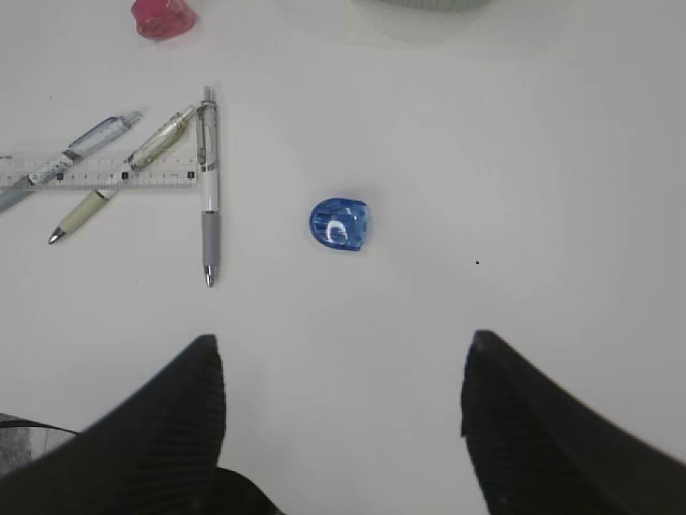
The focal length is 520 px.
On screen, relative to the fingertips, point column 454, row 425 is lower.
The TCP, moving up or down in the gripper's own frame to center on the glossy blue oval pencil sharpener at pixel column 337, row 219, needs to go 0.069 m down.
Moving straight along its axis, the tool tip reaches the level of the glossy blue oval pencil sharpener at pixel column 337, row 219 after 0.243 m.
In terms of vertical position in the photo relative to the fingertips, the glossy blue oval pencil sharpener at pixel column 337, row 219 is further up.
